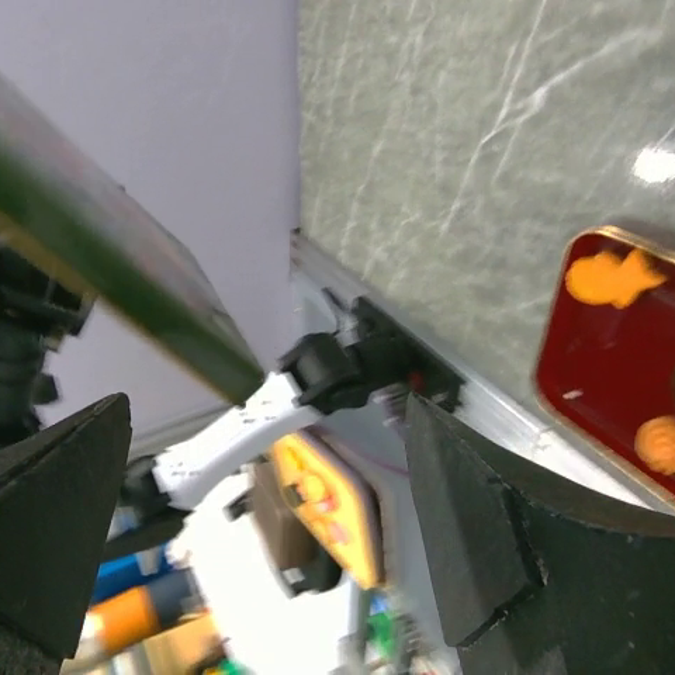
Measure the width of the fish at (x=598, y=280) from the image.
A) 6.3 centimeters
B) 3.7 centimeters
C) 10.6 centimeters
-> B) 3.7 centimeters
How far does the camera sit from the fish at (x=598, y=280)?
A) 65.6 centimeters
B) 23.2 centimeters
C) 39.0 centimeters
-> C) 39.0 centimeters
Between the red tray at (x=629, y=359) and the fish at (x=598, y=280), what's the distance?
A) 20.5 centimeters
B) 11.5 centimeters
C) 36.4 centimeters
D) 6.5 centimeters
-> D) 6.5 centimeters
